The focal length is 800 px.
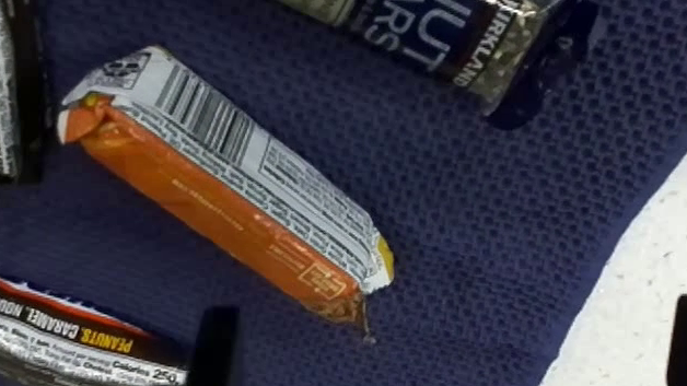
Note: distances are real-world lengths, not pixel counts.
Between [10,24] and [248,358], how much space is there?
16.1 centimetres

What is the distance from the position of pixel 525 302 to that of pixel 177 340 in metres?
0.138

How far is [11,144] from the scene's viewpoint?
9.54 inches

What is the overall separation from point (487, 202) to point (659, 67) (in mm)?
70

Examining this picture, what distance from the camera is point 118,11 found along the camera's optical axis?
25.1cm

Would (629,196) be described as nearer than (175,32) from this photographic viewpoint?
No

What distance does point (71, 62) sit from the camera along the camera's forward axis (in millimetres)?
258

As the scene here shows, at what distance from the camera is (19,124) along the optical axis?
9.44 inches

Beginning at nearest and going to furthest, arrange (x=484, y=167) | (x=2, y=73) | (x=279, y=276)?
(x=2, y=73) → (x=279, y=276) → (x=484, y=167)

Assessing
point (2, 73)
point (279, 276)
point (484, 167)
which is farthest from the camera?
point (484, 167)

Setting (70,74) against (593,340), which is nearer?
(70,74)

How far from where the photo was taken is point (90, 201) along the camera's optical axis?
0.284 metres

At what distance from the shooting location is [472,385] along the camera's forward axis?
33.0 cm

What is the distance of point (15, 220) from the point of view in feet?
0.943

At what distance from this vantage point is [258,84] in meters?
0.264

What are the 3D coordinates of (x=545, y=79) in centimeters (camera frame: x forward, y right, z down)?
(24.7, 6.1, -3.4)

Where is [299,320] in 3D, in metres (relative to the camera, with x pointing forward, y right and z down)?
(0.311, -0.018, 0.050)

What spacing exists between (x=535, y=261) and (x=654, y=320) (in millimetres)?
61

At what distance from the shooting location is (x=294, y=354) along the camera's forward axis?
32.1cm

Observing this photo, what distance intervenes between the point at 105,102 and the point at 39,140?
0.043 metres

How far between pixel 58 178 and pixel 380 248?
0.118 meters

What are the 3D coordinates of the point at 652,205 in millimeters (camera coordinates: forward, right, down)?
(293, 111, 5)
